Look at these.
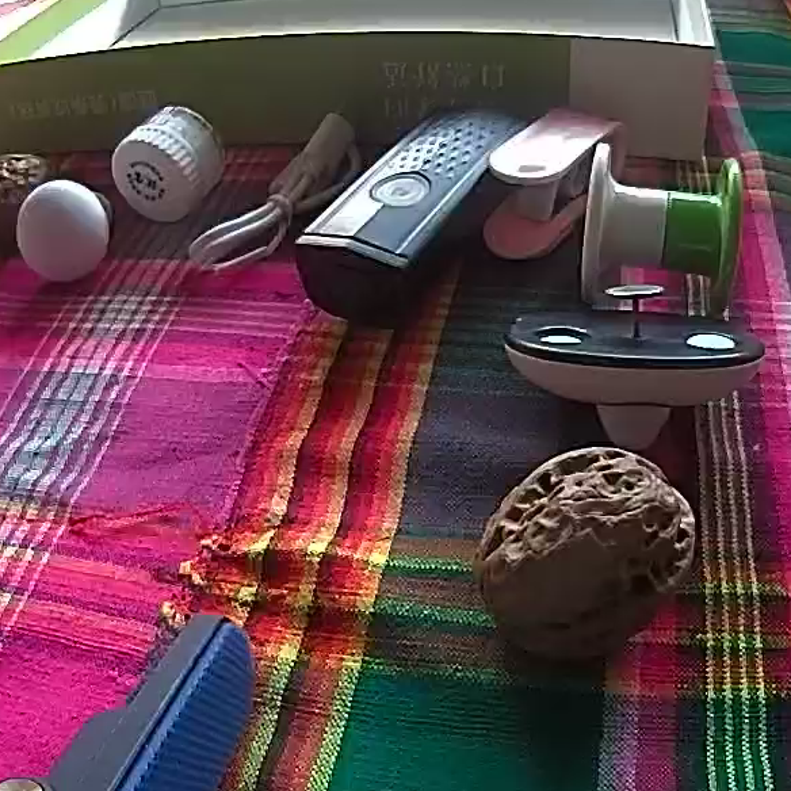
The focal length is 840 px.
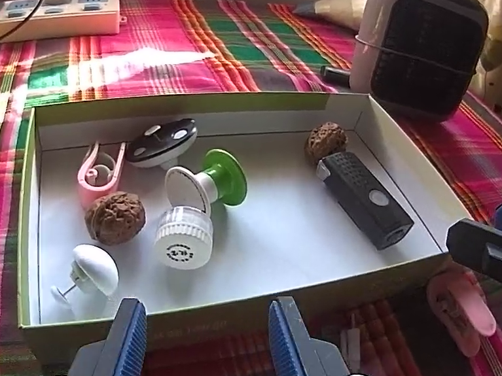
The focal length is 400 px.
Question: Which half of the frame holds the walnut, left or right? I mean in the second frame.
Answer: Left

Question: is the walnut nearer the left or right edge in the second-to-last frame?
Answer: Right

